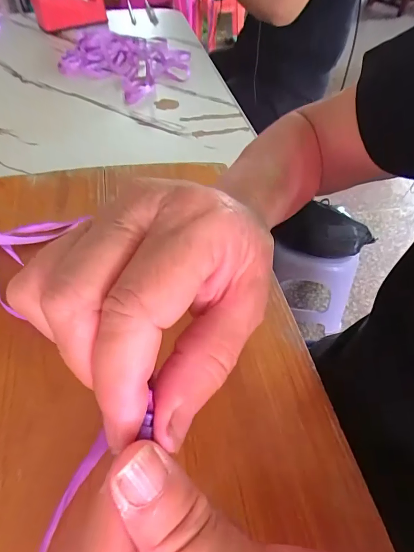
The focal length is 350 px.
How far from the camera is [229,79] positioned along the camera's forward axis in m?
0.93

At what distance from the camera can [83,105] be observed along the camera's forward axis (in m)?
0.59

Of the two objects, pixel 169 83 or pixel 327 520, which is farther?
pixel 169 83

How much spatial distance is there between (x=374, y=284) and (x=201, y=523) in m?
1.31

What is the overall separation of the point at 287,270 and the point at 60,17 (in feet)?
2.67

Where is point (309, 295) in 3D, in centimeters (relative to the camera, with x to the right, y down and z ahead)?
(35.3, 6.7, 121.2)

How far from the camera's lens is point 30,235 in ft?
1.05

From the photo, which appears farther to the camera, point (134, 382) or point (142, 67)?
point (142, 67)

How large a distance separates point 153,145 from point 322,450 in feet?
1.61

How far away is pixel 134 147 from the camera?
0.58m

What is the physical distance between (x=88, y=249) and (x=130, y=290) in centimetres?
2.1

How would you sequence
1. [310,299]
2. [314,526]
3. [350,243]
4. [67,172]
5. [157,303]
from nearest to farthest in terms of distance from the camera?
[157,303] < [314,526] < [67,172] < [350,243] < [310,299]

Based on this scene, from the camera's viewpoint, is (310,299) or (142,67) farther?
(310,299)

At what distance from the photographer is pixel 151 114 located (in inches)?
22.20

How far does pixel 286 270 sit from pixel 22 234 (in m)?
0.70

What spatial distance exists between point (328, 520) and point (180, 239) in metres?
0.19

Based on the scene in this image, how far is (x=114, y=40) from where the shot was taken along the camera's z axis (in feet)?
2.29

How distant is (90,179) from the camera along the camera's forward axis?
37.9cm

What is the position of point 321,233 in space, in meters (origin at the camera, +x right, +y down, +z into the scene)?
(0.306, -0.114, 0.934)

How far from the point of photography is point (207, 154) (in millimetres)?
538

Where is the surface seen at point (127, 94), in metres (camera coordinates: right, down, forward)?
(-0.134, -0.306, 0.594)

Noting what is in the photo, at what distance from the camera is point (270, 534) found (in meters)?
0.19

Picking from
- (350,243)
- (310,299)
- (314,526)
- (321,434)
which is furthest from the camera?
(310,299)
